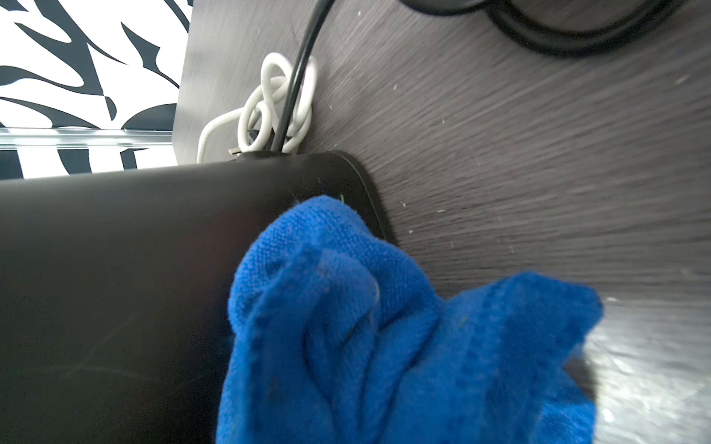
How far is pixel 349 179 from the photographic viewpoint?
146mm

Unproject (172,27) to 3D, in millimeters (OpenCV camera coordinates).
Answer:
(-274, -296, 402)

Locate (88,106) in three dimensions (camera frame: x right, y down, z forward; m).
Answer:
(-0.524, -0.228, 0.513)

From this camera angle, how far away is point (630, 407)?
0.276 ft

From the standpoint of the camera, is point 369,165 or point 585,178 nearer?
point 585,178

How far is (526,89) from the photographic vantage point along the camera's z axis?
8.8cm

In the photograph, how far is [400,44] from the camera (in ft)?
0.397

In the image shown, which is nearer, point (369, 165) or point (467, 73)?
point (467, 73)

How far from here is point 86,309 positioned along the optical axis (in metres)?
0.072

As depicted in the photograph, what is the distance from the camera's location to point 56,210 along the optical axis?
0.254 ft

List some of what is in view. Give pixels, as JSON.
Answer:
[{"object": "cloth", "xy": [385, 326]}]

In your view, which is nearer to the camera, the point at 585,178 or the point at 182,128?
the point at 585,178

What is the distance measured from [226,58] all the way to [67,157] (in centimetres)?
59.3

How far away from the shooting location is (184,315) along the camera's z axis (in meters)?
0.084

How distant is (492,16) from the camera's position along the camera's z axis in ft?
0.293

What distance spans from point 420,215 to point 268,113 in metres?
0.119

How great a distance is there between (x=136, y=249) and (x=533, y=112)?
5.67 inches
